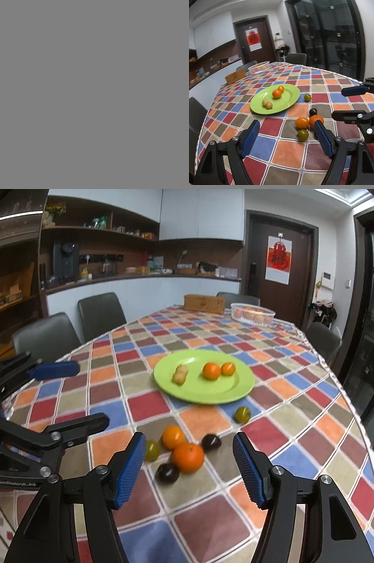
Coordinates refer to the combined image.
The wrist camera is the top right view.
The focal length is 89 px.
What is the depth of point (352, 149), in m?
0.055
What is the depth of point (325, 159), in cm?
14.4
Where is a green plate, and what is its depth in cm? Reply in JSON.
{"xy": [288, 103], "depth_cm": 31.7}
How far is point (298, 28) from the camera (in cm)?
155.5
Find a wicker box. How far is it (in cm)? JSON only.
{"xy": [235, 75], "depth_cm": 86.9}
